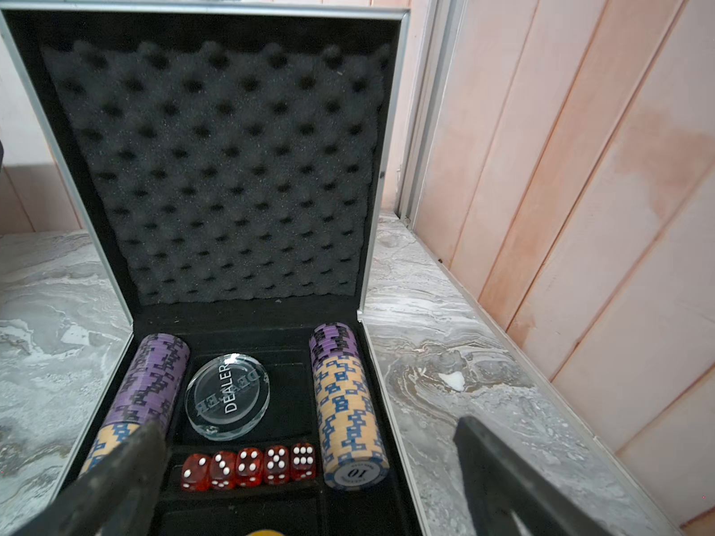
Distance, the tan chip at (358, 474) to the silver case at (386, 139) (metres)? Digits only.
0.198
Distance, the spot at (29, 376) to the spot at (206, 39) (metres)? Digits only.
0.297
Distance, the spot at (609, 349) to the spot at (396, 33) (metres)? Digits only.
0.303
Distance, the spot at (314, 467) to the spot at (322, 139) (metres)? Digits only.
0.200
So is the spot at (322, 139) further from the camera than 0.08 m, would you say? Return a boolean.
True
At what distance from the camera does the spot at (206, 39) appear (metres)? Digits only.
0.155
